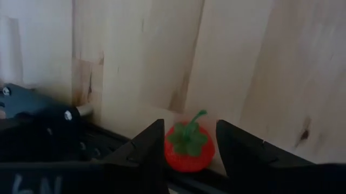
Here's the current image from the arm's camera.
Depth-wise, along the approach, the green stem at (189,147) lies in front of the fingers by 0.017 metres.
